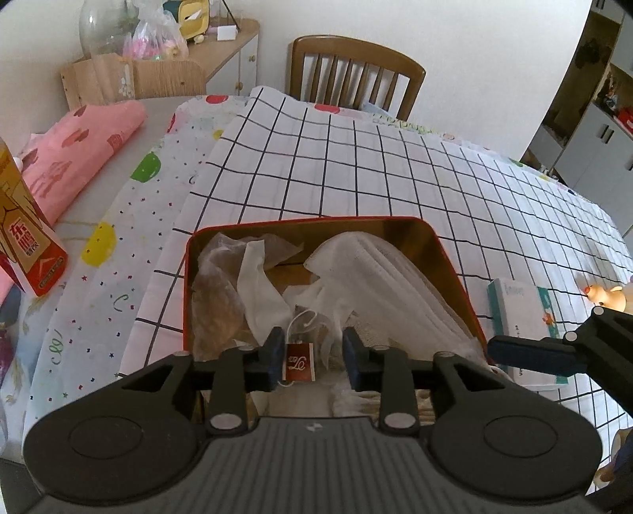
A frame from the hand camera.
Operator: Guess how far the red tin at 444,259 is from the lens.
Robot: The camera is 8.1 inches from the red tin at 444,259.
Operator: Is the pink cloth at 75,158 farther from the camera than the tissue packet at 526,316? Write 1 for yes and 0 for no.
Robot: 1
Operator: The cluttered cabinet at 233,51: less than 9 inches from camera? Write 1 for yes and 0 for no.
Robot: 0
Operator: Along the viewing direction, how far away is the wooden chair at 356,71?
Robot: 34.8 inches or so.
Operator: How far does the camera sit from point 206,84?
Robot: Depth: 17.4 inches.
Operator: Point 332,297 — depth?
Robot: About 7.5 inches from the camera.
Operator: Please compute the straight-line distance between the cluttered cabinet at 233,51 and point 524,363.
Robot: Roughly 30.7 inches.
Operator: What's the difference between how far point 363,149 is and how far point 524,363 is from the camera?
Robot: It's 10.1 inches deeper.
